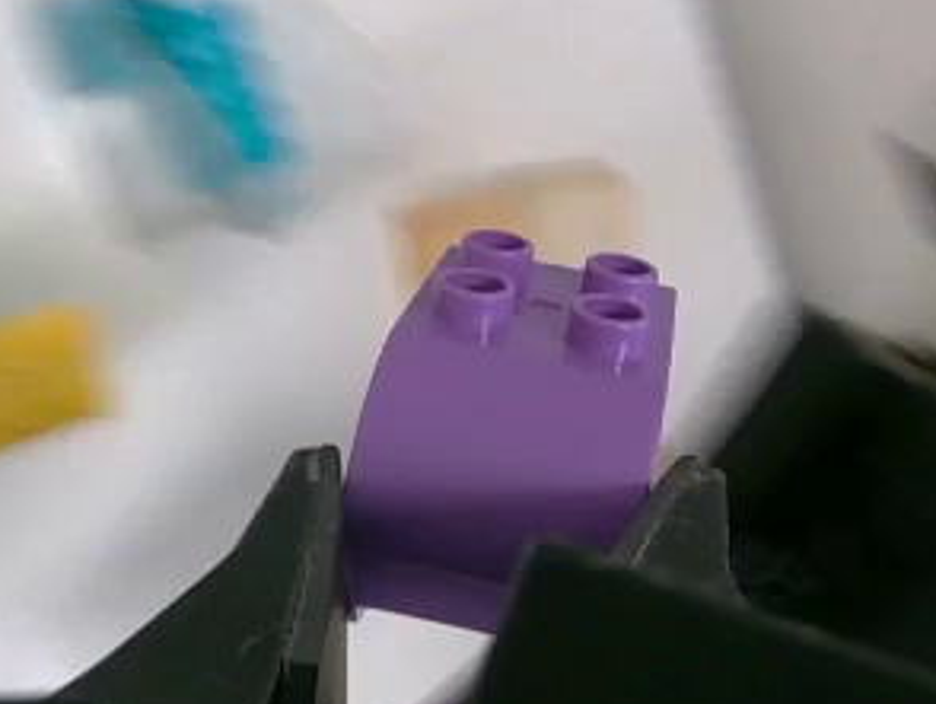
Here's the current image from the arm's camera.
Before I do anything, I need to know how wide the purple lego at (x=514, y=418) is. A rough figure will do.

3 cm

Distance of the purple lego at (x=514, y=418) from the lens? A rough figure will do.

13 cm

